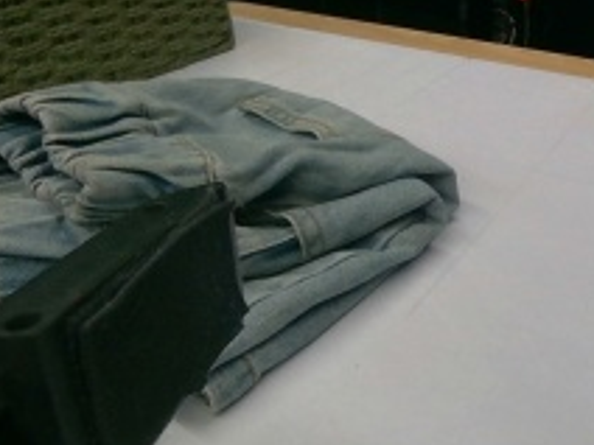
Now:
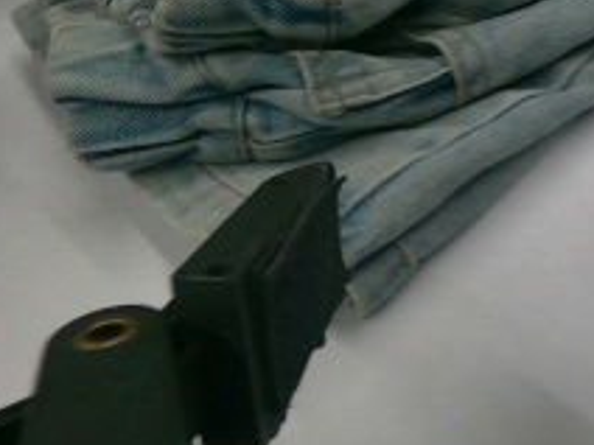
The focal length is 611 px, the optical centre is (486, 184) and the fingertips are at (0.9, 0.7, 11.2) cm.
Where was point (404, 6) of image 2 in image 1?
[266, 192]
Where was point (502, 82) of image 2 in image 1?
[336, 245]
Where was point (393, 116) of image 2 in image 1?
[252, 268]
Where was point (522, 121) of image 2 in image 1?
[346, 271]
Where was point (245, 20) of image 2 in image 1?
[146, 200]
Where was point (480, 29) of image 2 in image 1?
[320, 208]
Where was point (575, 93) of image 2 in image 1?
[389, 253]
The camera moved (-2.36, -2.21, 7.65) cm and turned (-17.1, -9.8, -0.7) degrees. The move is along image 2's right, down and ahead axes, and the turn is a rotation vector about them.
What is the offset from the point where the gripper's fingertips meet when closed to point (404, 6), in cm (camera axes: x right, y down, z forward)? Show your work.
In image 1: (266, 192)
Lens distortion: small
Without the rotation = (266, 192) rotated by (17.1, 9.8, 0.7) degrees = (373, 6)
Parallax in x = 373 − 404 = -31 px
Pixels from centre = 373 − 486 = -113 px
Depth = (focal length × move right − pixels from centre × move ahead) ÷ parallax = (611 × (-2.36) − (-113) × 7.65) ÷ (-31) = (-1441.96 − (-864.45)) ÷ (-31) = -577.51 ÷ (-31) = 18.6 cm
Right of the camera = (x − centre x) × depth ÷ focal length = (404 − 486) × 18.6 ÷ 611 = -2.5 cm
Down from the camera = (y − centre y) × depth ÷ focal length = (6 − 184) × 18.6 ÷ 611 = -5.4 cm
From the fingertips = (right, down, depth) − fingertips = (-2.5, -5.4, 18.6) − (0.9, 0.7, 11.2) = (-3.4, -6.1, 7.4) cm
Would the fingertips close on that exact spot? no
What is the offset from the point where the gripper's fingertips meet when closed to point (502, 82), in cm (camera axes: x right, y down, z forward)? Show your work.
In image 1: (336, 245)
Lens distortion: small
Without the rotation = (336, 245) rotated by (17.1, 9.8, 0.7) degrees = (443, 60)
Parallax in x = 443 − 502 = -59 px
Pixels from centre = 443 − 486 = -43 px
Depth = (focal length × move right − pixels from centre × move ahead) ÷ parallax = (611 × (-2.36) − (-43) × 7.65) ÷ (-59) = (-1441.96 − (-328.95)) ÷ (-59) = -1113.01 ÷ (-59) = 18.9 cm
Right of the camera = (x − centre x) × depth ÷ focal length = (502 − 486) × 18.9 ÷ 611 = 0.5 cm
Down from the camera = (y − centre y) × depth ÷ focal length = (82 − 184) × 18.9 ÷ 611 = -3.2 cm
From the fingertips = (right, down, depth) − fingertips = (0.5, -3.2, 18.9) − (0.9, 0.7, 11.2) = (-0.4, -3.9, 7.7) cm
Would the fingertips close on that exact spot? no
